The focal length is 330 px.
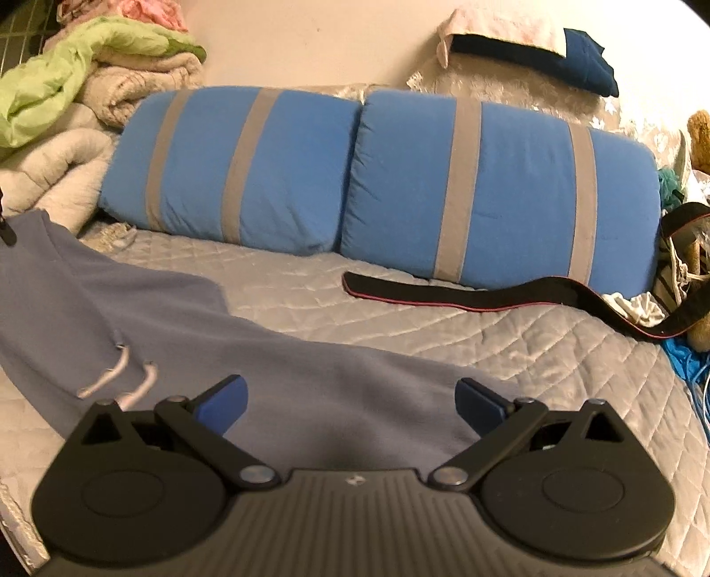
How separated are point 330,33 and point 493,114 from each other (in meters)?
0.598

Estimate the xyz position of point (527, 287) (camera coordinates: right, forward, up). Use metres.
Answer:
(0.257, 0.436, 0.020)

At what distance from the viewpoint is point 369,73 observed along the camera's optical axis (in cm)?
73.8

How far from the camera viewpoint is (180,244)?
1.910 ft

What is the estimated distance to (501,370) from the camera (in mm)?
322

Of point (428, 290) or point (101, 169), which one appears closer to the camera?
point (428, 290)

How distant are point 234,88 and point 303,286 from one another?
465 millimetres

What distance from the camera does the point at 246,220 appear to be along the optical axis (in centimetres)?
56.4

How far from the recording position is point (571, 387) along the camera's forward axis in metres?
0.285

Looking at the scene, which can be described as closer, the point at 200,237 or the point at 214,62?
the point at 200,237

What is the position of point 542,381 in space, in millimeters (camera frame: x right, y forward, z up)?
(201, 299, -85)

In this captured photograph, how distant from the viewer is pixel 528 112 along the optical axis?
1.460 ft

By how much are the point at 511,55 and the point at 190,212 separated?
0.709 m

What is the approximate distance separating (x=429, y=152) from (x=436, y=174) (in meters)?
0.040

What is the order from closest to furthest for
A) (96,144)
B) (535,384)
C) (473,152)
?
(535,384)
(473,152)
(96,144)

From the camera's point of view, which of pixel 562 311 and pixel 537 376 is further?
pixel 562 311

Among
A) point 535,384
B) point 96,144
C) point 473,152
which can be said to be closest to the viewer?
point 535,384

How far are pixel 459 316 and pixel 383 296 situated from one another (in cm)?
10.7

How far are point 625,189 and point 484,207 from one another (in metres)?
0.274

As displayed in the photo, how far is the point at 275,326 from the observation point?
36.1 cm

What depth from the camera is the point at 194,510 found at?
0.140ft

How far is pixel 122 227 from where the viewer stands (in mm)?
585

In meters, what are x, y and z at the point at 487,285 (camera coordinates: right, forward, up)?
(0.212, 0.487, 0.025)
